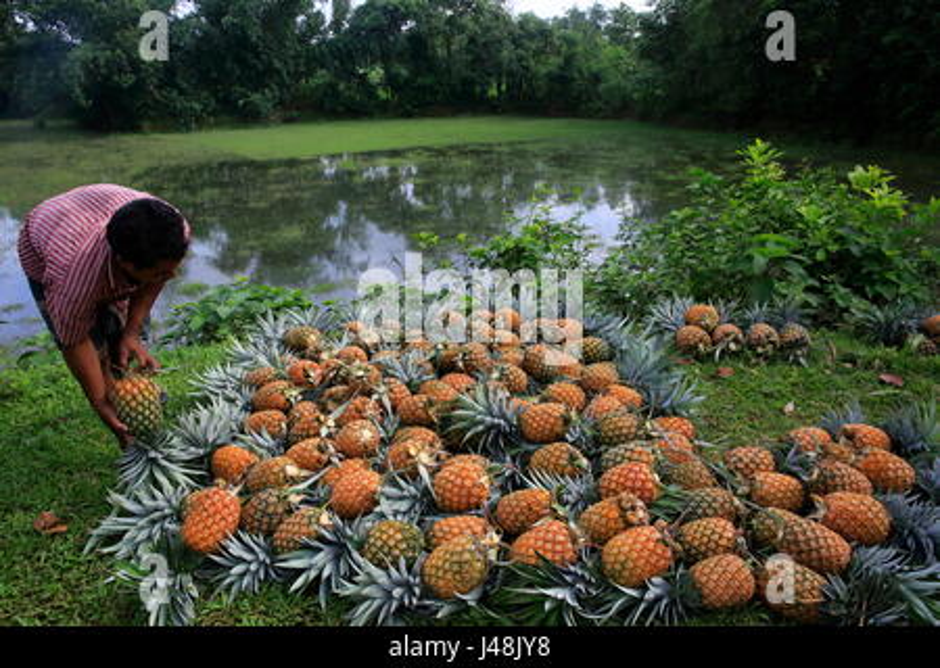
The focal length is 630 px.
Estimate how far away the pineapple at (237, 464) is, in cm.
253.9
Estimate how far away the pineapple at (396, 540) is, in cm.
210.9
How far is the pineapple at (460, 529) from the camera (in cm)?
214.8
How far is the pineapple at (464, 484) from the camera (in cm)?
228.5
